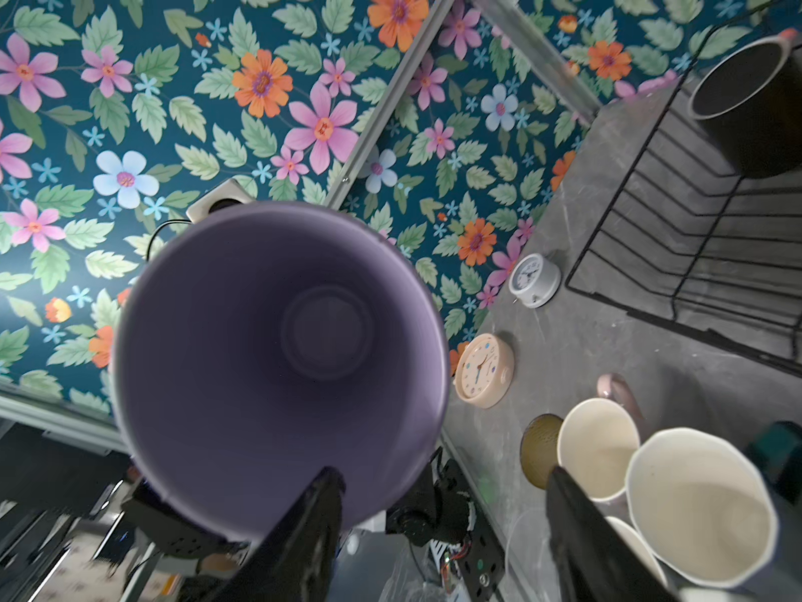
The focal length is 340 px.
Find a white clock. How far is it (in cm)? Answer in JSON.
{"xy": [535, 277], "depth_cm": 57.8}
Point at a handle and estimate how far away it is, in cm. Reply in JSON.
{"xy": [782, 452], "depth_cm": 20.6}
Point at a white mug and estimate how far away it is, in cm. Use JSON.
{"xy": [712, 521], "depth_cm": 26.7}
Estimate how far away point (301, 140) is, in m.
0.641
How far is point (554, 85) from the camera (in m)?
0.759
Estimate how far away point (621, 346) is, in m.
0.438
